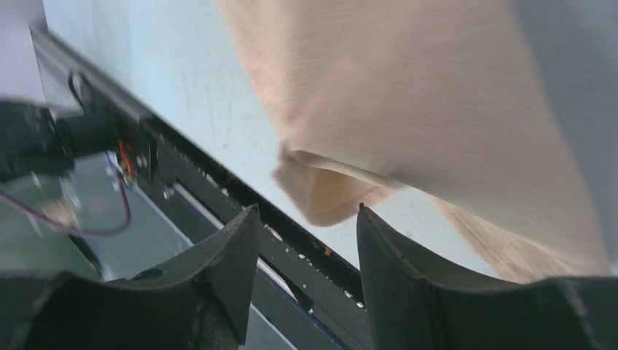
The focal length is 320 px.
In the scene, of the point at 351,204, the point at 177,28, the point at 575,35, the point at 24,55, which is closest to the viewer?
the point at 575,35

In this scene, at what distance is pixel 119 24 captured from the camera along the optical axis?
0.37 metres

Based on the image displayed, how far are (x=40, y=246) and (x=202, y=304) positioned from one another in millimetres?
1008

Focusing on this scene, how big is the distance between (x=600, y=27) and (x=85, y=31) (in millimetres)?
549

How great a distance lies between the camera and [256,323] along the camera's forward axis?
38.2 cm

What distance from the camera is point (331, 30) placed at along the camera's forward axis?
15.4 cm

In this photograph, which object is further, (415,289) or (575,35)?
(575,35)

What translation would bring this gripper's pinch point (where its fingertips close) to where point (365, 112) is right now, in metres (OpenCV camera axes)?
(0.027, -0.046, -0.002)

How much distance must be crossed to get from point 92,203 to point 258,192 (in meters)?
0.54

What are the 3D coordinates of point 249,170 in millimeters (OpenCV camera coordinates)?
(-60, -5, 306)

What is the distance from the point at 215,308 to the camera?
0.08 m

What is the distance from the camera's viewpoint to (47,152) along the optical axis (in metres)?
0.36

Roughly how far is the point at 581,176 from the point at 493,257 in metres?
0.07

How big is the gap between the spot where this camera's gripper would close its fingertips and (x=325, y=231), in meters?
0.12

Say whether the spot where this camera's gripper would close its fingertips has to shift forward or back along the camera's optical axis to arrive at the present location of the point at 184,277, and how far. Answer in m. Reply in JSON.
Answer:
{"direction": "back", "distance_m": 0.082}

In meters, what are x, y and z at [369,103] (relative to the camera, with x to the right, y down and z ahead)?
(0.027, -0.033, 0.146)

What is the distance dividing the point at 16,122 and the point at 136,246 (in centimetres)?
28.8

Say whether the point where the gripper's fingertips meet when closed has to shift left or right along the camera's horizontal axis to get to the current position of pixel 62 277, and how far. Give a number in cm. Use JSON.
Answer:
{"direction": "left", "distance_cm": 2.7}

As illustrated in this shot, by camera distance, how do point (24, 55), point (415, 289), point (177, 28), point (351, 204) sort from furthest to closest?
point (24, 55) > point (177, 28) > point (351, 204) > point (415, 289)

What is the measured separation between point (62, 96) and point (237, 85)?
1.599 feet

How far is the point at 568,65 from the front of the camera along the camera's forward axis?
5.56 inches

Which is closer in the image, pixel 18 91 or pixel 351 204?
pixel 351 204

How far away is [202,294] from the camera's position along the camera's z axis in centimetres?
6.9

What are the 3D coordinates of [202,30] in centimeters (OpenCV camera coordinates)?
(-9.9, -13.2, 28.5)

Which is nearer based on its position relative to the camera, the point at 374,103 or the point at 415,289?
the point at 415,289

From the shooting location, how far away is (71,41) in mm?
475

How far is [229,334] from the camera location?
0.09 meters
